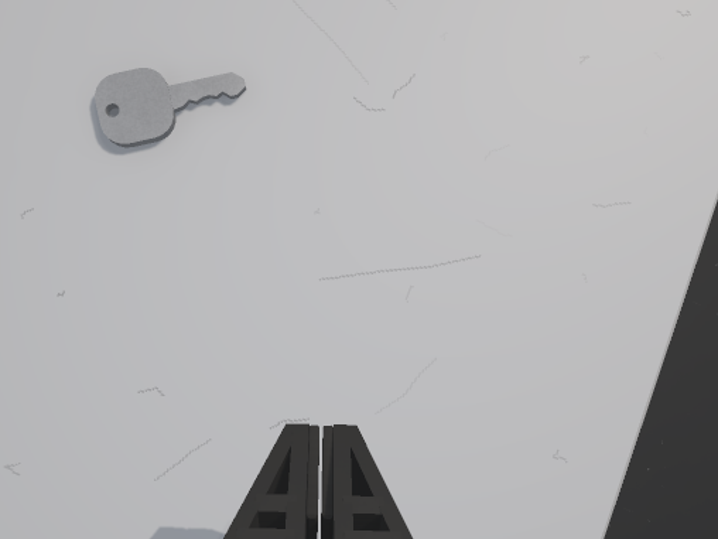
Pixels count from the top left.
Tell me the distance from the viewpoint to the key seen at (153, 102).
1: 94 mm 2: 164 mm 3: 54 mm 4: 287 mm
2
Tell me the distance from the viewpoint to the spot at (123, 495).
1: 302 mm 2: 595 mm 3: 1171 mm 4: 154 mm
4
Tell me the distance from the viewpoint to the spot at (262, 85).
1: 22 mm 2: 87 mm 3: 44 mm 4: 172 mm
4
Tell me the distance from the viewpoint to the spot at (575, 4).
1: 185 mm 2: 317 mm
1
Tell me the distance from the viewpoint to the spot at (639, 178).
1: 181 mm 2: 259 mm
1
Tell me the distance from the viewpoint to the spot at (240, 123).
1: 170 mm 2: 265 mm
1
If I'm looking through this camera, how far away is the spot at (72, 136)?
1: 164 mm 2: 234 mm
1
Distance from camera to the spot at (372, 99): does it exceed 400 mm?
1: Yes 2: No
2
